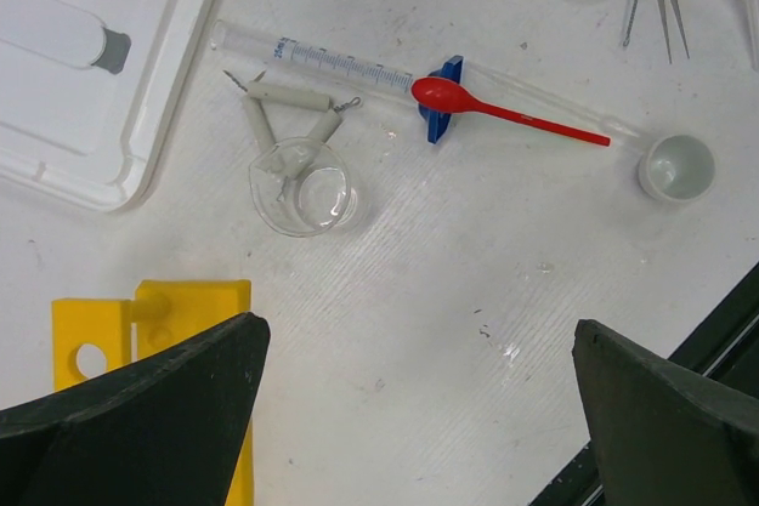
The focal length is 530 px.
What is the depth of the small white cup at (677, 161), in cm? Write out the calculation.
Actual size: about 4.5 cm
Endpoints: (677, 135), (677, 202)
Size in pixels = 202 - 135 = 67 px
Depth = focal length * actual size / size in pixels = 530 * 4.5 / 67 = 35.6 cm
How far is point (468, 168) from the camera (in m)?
0.367
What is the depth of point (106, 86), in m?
0.365
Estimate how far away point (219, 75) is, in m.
0.367
